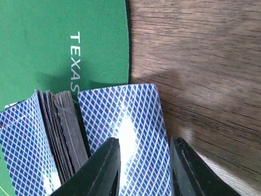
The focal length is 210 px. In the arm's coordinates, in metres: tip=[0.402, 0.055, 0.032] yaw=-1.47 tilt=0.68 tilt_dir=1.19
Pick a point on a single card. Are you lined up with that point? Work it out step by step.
Single card: at (133, 129)
Where the gripper would land, going straight down: (162, 138)
Gap right in the image ≈ -0.016 m
Gap up in the image ≈ 0.003 m
Image right, in the arm's axes = (cos(yaw), sin(yaw)) = (cos(-1.47), sin(-1.47)) = (0.101, -0.995)
Image up, in the arm's axes = (-sin(yaw), cos(yaw)) = (0.995, 0.101)
Move = gap right × image right + gap up × image up = -0.016 × (0.101, -0.995) + 0.003 × (0.995, 0.101) = (0.001, 0.016) m
Goal = tip + move = (0.402, 0.055) + (0.001, 0.016) = (0.403, 0.071) m
Distance to move = √(0.001² + 0.016²) = 0.016 m
Lined up (within 0.02 m)? 0.016 < 0.02, so yes
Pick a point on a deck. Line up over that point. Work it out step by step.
Deck: at (48, 145)
Where the gripper would land, going straight down: (162, 138)
Gap right in the image ≈ -0.060 m
Gap up in the image ≈ -0.010 m
Image right, in the arm's axes = (cos(yaw), sin(yaw)) = (cos(-1.47), sin(-1.47)) = (0.101, -0.995)
Image up, in the arm's axes = (-sin(yaw), cos(yaw)) = (0.995, 0.101)
Move = gap right × image right + gap up × image up = -0.060 × (0.101, -0.995) + (-0.010) × (0.995, 0.101) = (-0.016, 0.059) m
Goal = tip + move = (0.402, 0.055) + (-0.016, 0.059) = (0.386, 0.114) m
Distance to move = √((-0.016)² + 0.059²) = 0.061 m
Already lined up (within 0.02 m)? 0.061 ≥ 0.02, so no
